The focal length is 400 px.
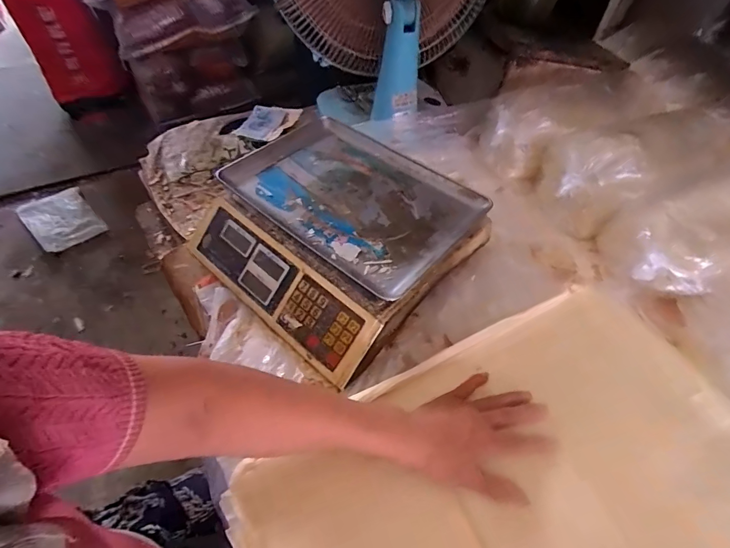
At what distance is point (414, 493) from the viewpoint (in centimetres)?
38.8

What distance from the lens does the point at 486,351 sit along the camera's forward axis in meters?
0.481

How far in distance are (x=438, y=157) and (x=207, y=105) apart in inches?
47.10

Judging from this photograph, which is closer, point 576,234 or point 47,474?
point 47,474

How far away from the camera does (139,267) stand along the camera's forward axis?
1.211 m

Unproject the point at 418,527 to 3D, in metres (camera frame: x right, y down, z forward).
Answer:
(0.051, 0.238, 0.375)

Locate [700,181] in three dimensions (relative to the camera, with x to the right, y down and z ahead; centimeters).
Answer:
(48.5, -13.3, 57.8)

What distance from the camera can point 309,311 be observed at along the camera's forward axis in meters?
0.507

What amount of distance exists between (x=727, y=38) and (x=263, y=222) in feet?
3.830

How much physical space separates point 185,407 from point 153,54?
4.749ft

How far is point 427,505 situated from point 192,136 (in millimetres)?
811

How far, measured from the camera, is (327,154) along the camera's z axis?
636 mm

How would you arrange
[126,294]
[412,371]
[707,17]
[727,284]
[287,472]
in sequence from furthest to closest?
[126,294]
[707,17]
[727,284]
[412,371]
[287,472]

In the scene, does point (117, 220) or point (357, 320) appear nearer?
point (357, 320)

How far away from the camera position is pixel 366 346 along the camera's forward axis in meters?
0.470

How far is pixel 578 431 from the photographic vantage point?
0.442 metres

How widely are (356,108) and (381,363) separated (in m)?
0.608

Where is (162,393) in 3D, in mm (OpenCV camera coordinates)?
(-155, 91, 306)

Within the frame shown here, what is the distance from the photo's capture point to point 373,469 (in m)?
0.402

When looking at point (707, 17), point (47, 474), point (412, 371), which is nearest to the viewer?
point (47, 474)

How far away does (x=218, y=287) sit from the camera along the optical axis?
0.580 metres

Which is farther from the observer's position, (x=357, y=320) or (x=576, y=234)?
(x=576, y=234)

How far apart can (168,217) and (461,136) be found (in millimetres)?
577
